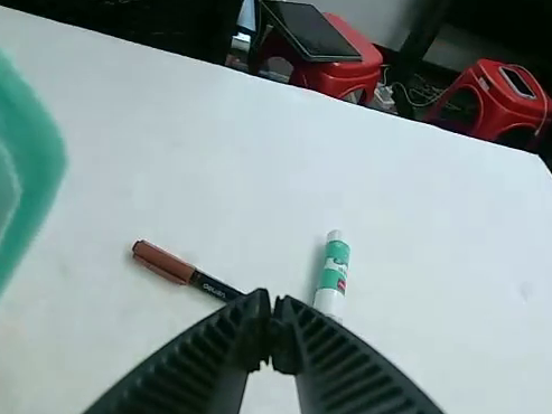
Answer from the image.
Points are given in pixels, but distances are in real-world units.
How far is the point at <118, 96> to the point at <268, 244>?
17.5 cm

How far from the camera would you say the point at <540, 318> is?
42.0 cm

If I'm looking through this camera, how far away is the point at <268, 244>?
37.1 cm

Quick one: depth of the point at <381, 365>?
9.9 cm

